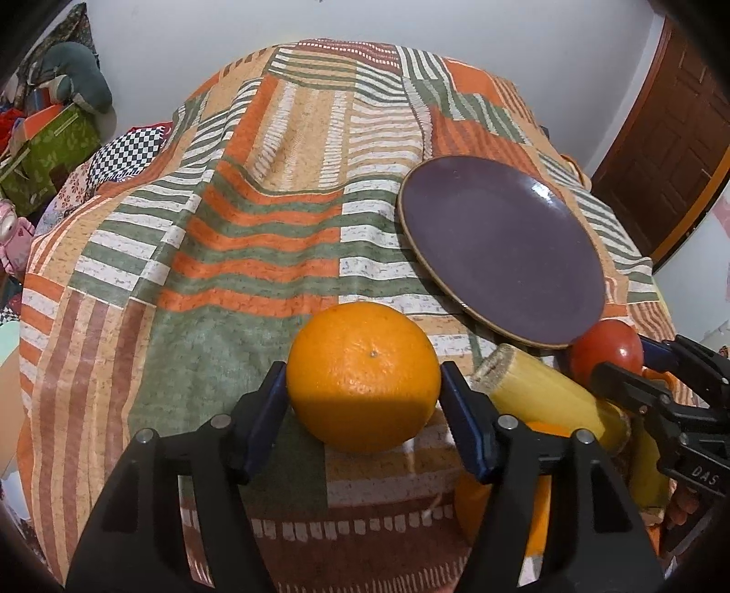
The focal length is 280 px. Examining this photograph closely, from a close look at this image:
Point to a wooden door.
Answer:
[666, 151]

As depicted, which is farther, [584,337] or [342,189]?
[342,189]

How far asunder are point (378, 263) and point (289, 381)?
3.84 inches

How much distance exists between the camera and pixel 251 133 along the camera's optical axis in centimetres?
19.2

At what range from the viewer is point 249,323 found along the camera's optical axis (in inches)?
5.56

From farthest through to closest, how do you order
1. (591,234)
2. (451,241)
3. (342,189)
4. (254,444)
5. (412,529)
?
(591,234) → (342,189) → (451,241) → (412,529) → (254,444)

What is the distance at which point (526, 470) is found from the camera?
52 mm

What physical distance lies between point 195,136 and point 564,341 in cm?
43.1

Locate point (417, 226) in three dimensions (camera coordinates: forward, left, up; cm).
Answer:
(18.0, -3.4, 4.5)

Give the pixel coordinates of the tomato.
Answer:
(607, 349)

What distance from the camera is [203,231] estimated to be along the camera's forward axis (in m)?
0.159

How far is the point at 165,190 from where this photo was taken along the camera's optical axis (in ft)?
0.614

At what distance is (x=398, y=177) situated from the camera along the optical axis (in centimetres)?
21.0

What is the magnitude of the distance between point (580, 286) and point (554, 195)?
0.107 metres

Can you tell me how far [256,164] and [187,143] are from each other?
0.570 ft

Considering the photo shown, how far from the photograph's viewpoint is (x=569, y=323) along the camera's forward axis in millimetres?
162

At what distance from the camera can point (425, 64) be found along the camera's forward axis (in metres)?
0.389

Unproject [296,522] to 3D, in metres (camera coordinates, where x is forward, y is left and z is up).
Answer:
(0.086, 0.029, -0.096)

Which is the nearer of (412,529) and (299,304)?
(412,529)
